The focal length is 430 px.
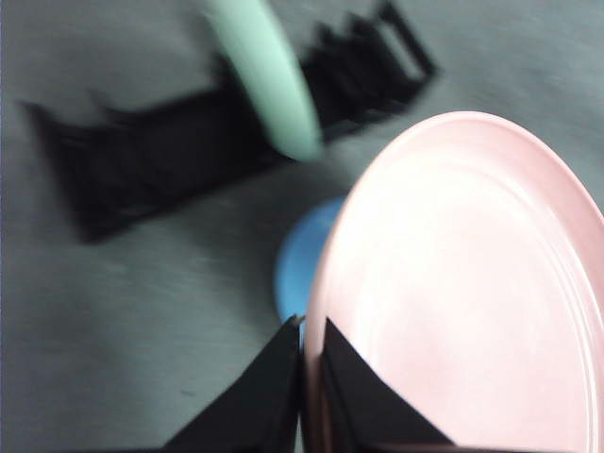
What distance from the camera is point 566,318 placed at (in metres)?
0.223

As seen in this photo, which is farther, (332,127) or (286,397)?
(332,127)

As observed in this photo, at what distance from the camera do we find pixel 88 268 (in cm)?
41.1

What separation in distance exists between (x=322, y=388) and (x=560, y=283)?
17.6 centimetres

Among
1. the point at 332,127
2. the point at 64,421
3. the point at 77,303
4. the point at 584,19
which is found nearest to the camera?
the point at 64,421

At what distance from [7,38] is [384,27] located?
464 mm

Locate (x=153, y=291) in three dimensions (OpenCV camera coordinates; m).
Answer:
(-0.151, 0.062, 0.416)

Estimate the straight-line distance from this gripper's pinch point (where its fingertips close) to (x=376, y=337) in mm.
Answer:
39

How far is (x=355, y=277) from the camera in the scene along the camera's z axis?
0.149 m

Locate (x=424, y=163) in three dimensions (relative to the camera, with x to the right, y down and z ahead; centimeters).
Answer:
(4.8, -2.6, 17.8)

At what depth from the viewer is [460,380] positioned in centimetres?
17.2

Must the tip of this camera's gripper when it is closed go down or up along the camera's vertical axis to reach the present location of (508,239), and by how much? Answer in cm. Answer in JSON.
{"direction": "up", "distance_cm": 2.4}

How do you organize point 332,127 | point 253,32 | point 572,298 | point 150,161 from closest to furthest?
point 572,298 < point 253,32 < point 150,161 < point 332,127

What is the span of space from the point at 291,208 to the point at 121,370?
231 mm

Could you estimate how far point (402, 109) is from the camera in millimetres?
545

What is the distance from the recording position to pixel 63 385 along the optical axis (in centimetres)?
37.2

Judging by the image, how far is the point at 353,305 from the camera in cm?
14.6

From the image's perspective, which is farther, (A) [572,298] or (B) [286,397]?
(A) [572,298]

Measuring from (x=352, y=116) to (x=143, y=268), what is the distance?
300mm

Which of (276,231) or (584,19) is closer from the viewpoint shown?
(276,231)

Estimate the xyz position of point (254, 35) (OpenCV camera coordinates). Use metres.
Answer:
(-0.039, -0.136, 0.305)

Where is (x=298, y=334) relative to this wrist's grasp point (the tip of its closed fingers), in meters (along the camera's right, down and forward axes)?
(-0.004, -0.002, -0.014)

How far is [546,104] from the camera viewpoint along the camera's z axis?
0.629 meters

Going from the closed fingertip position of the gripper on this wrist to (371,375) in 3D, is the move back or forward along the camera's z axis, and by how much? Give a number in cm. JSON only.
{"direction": "back", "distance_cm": 3.5}

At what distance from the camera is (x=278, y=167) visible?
0.492 m

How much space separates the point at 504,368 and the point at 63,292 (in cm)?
37.6

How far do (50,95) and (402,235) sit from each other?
0.452m
